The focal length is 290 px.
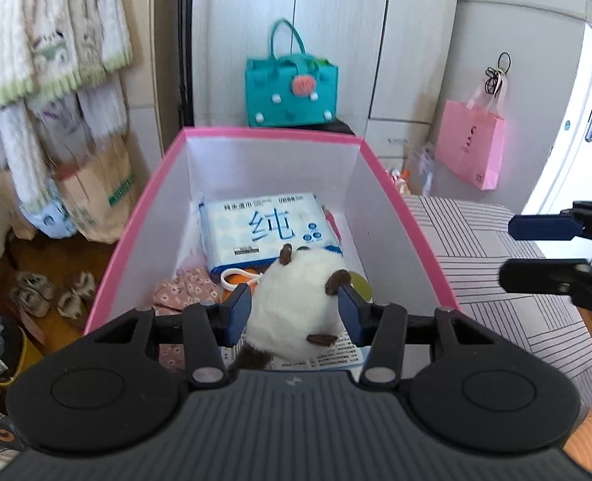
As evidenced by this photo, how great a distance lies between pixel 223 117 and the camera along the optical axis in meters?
0.989

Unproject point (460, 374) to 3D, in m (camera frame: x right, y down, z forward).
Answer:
(0.038, 0.031, 0.055)

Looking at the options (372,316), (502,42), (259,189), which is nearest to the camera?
(372,316)

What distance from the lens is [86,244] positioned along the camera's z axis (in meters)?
1.107

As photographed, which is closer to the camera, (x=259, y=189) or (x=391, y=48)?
(x=259, y=189)

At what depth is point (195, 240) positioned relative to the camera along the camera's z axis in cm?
31.3

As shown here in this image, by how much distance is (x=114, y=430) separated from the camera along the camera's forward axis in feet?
0.122

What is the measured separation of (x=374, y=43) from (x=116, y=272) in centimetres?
113.6

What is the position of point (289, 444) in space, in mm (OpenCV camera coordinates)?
(-1, 34, 40)

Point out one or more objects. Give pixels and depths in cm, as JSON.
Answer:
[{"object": "blue tissue pack", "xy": [267, 227], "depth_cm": 27.4}, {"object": "white plush toy", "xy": [294, 294], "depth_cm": 18.0}, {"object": "striped tabletop", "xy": [487, 263], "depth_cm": 34.0}, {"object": "pink box", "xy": [271, 133], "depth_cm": 30.0}, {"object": "floral cloth", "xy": [188, 290], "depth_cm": 19.5}, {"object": "pink paper bag", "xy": [471, 153], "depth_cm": 87.5}]

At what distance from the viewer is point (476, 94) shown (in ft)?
2.689

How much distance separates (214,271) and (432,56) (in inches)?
48.92

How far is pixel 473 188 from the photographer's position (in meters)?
0.974

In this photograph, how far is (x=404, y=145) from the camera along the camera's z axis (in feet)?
4.085

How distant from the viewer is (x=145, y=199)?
19.6cm

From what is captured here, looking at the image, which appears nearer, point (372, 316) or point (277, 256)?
point (372, 316)

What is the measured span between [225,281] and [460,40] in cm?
131.9

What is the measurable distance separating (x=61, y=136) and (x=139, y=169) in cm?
42.9
